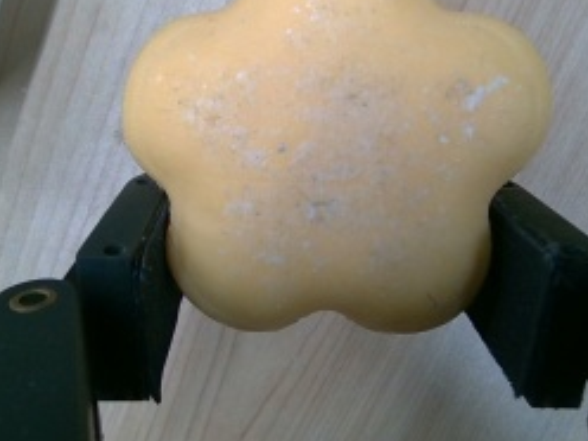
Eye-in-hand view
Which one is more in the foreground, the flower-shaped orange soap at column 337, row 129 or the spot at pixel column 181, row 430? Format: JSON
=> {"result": "flower-shaped orange soap at column 337, row 129"}
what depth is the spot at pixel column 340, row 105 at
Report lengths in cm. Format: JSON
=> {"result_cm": 6.4}
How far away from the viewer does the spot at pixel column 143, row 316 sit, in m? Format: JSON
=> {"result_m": 0.068}
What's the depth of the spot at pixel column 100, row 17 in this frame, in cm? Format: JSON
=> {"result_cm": 12.9}
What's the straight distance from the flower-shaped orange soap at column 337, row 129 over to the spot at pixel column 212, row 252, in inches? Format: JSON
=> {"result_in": 0.9}
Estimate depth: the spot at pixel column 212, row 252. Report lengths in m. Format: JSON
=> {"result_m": 0.069}
